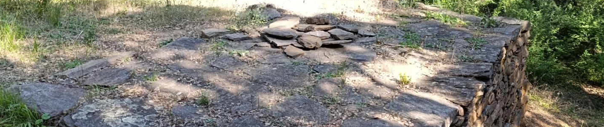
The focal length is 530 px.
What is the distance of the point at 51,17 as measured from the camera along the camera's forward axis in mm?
5199

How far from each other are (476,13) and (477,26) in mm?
1470

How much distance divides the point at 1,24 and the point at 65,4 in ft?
3.33

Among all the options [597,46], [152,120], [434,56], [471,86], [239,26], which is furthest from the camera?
[597,46]

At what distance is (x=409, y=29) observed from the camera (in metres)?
5.34

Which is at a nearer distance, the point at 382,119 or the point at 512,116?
the point at 382,119

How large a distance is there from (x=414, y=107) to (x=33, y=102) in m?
2.32

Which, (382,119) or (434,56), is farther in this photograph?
(434,56)

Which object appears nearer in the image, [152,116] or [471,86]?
[152,116]

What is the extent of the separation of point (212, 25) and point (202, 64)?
1409 mm

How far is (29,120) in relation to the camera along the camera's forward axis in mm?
3057

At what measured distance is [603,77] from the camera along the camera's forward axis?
7214 millimetres

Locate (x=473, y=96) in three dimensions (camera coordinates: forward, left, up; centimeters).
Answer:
(354, -114, -22)

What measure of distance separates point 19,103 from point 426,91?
2.56 m

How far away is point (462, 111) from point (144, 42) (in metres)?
2.79

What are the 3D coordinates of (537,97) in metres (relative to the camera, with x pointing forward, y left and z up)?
(6.76, -2.98, -0.43)

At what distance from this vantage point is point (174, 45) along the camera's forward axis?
451 centimetres

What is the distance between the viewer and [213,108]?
3.20m

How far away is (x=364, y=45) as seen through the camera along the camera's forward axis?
15.3ft

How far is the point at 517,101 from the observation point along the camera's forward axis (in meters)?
5.79

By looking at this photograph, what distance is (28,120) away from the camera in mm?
3053

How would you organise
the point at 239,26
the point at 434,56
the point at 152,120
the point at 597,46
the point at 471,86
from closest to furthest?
the point at 152,120 < the point at 471,86 < the point at 434,56 < the point at 239,26 < the point at 597,46

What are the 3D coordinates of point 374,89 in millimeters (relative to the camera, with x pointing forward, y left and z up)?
(3551, -484, -177)
